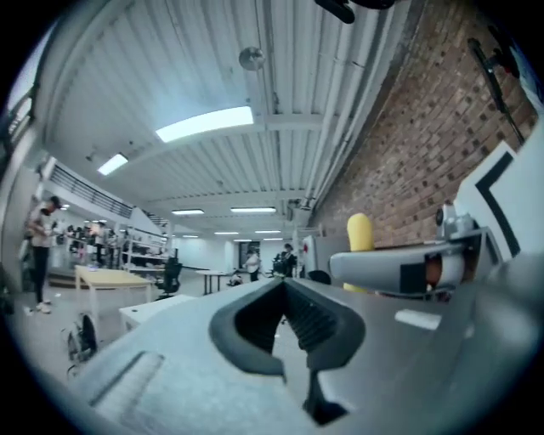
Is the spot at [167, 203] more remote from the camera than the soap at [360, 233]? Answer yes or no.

Yes.

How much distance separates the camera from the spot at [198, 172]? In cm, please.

214.3 centimeters, roughly.

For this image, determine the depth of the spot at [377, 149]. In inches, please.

Its depth is about 34.8 inches.

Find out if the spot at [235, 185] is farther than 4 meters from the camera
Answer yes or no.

No.

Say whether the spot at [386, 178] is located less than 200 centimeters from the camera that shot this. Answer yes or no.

Yes.

